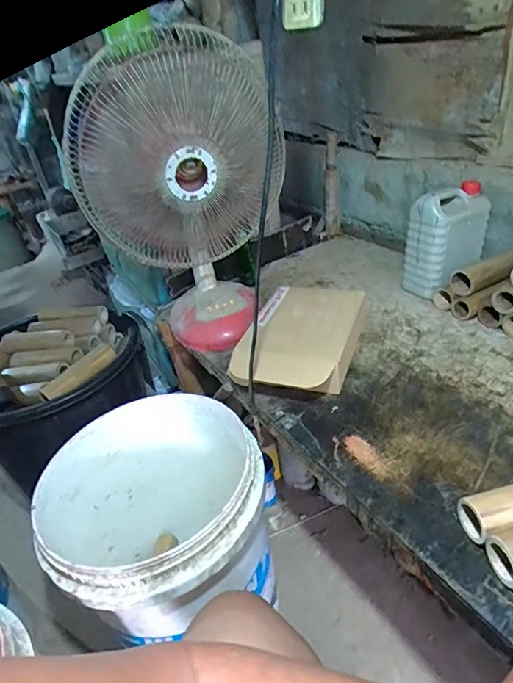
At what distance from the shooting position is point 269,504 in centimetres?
127.8

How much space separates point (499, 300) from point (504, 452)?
359mm

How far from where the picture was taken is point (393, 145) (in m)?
1.249

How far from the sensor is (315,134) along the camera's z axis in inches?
58.83

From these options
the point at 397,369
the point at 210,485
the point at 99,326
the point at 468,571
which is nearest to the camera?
the point at 468,571

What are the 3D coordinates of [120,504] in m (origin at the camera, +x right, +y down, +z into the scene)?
(-0.310, 0.374, 1.034)

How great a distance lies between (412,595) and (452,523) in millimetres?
556

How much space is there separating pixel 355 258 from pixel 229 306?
0.464 m

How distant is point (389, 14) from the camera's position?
40.50 inches

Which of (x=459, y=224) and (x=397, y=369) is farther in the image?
(x=459, y=224)

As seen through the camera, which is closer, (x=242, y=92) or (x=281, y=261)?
(x=242, y=92)

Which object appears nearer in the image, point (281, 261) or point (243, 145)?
point (243, 145)

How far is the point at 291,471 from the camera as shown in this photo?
1.316 meters

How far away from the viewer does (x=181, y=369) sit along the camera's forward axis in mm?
1282

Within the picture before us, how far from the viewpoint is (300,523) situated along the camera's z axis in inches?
48.63

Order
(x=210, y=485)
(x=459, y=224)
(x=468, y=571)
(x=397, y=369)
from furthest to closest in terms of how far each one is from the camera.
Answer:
(x=210, y=485) > (x=459, y=224) > (x=397, y=369) > (x=468, y=571)

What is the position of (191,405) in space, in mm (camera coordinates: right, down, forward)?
(-141, 138, 980)

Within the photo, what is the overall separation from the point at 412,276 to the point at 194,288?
527mm

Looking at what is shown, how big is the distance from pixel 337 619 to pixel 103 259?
2.084 metres

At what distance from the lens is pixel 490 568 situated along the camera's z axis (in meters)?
0.533

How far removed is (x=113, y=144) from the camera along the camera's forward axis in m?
0.824

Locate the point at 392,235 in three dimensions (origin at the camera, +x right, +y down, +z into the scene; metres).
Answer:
(0.414, -0.323, 1.375)

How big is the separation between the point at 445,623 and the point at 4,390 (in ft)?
3.535
